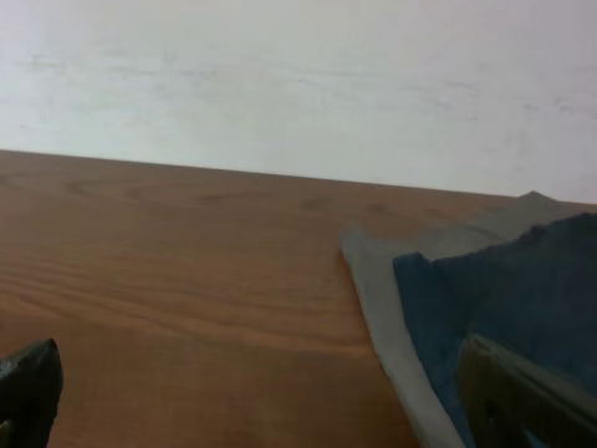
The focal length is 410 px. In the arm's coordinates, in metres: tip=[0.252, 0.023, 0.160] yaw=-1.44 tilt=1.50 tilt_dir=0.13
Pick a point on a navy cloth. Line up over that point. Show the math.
Navy cloth: pixel (550, 293)
Going straight down, the gripper lands: below the image
Offset right in the image: about 0.233 m
Offset up in the image: about 0.187 m
Image right, in the arm's axes = (cos(yaw), sin(yaw)) = (cos(-1.44), sin(-1.44)) = (0.130, -0.991)
Image up, in the arm's axes = (-sin(yaw), cos(yaw)) = (0.991, 0.130)
Move = offset right * image right + offset up * image up = 0.233 * (0.130, -0.991) + 0.187 * (0.991, 0.130) = (0.216, -0.207) m
New position = tip + move = (0.252, 0.023) + (0.216, -0.207) = (0.468, -0.184) m
Length of the move = sqrt(0.216^2 + (-0.207)^2) = 0.299 m
Lined up before the move (within 0.02 m)? 0.299 >= 0.02, so no
